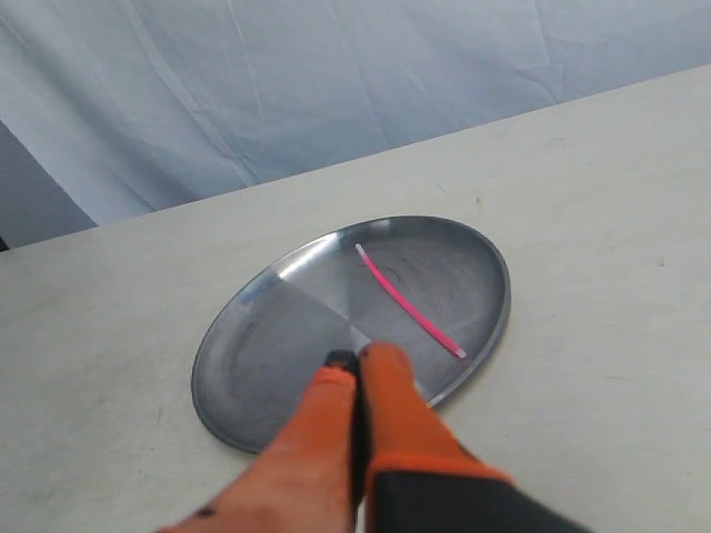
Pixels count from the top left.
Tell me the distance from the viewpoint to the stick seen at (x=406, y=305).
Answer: About 41.9 centimeters.
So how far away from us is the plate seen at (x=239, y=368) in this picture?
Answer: About 43.5 centimeters.
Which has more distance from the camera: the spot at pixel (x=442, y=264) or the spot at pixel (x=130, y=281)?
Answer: The spot at pixel (x=130, y=281).
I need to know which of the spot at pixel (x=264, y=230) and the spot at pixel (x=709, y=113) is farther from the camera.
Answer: The spot at pixel (x=264, y=230).
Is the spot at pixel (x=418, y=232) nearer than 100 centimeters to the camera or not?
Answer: Yes.
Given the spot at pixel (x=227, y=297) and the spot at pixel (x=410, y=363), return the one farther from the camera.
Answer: The spot at pixel (x=227, y=297).
